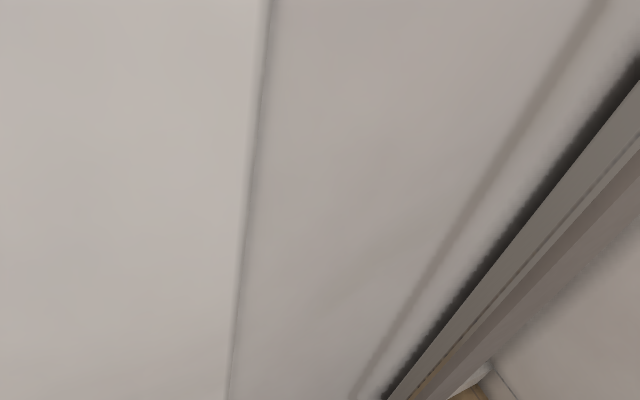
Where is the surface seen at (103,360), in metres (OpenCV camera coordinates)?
(-0.137, 0.102, 0.266)

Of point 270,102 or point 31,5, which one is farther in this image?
point 270,102

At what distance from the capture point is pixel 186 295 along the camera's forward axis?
0.26m

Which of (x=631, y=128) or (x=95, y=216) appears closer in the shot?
(x=95, y=216)

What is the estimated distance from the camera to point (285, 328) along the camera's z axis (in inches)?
14.61

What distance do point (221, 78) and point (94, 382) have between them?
23.2 cm

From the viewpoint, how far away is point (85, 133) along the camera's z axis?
156 millimetres

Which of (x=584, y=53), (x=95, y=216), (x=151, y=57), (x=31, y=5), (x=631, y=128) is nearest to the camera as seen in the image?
(x=31, y=5)

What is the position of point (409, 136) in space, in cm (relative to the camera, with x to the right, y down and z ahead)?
(5.5, -3.9, 25.8)

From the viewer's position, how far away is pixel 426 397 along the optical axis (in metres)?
0.64

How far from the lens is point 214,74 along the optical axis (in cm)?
16.3

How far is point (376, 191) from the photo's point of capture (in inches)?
11.18

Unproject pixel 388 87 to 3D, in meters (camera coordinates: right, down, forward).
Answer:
(0.036, -0.059, 0.220)

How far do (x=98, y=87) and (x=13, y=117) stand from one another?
29 millimetres

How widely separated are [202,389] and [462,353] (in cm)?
34.6

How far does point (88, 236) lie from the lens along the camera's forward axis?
0.19 metres

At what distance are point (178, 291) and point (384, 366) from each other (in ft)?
1.52

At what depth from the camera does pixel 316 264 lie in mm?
316

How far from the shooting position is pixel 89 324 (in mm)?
234

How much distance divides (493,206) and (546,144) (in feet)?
0.24

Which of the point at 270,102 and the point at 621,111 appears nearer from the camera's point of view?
the point at 270,102

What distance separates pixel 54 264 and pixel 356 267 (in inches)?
8.73

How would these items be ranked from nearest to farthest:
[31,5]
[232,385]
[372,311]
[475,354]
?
[31,5], [232,385], [372,311], [475,354]
